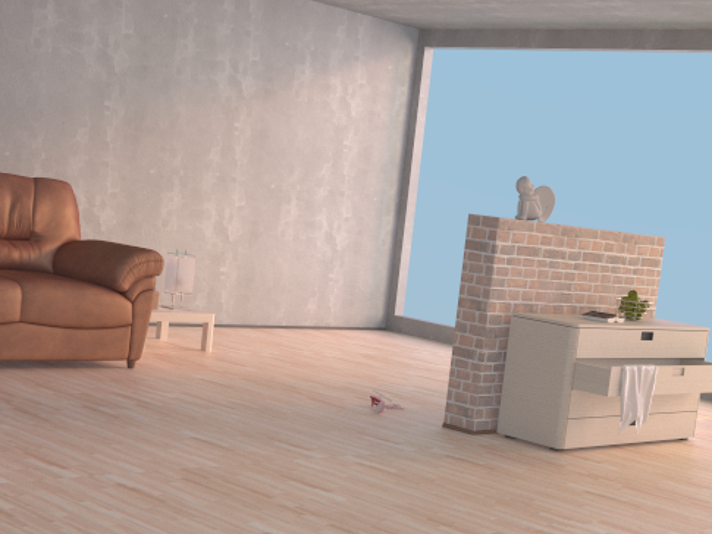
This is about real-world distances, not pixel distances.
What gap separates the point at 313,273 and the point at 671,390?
4541mm

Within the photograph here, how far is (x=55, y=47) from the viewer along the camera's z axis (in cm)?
866

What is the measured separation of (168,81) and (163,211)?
0.89 metres

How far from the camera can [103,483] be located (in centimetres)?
454

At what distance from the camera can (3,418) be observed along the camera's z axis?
5489 mm

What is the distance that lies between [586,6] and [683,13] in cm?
64

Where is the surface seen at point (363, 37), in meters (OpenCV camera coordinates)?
(0.07, -1.78, 10.37)

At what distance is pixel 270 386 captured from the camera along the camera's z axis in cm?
712

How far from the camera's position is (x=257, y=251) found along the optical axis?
991 cm

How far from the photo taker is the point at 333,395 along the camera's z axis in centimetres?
704

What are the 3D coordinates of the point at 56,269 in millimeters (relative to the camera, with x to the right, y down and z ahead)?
(-1656, 22, 7523)

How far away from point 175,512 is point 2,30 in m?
4.99

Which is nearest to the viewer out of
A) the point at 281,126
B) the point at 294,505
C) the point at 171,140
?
the point at 294,505

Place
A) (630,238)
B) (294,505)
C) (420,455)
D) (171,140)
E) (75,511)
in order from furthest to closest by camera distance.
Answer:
1. (171,140)
2. (630,238)
3. (420,455)
4. (294,505)
5. (75,511)

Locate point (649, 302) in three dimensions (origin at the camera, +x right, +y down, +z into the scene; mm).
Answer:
(1522, 182, 6654)

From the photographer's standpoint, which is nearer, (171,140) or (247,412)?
(247,412)

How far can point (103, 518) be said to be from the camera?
4.07 m

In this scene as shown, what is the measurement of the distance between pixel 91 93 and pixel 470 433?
155 inches

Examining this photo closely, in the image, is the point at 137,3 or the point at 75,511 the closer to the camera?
the point at 75,511

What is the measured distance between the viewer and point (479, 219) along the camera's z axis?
6.29 meters

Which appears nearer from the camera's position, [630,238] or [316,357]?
[630,238]

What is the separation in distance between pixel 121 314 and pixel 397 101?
4.22m

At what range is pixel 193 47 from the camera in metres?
9.34
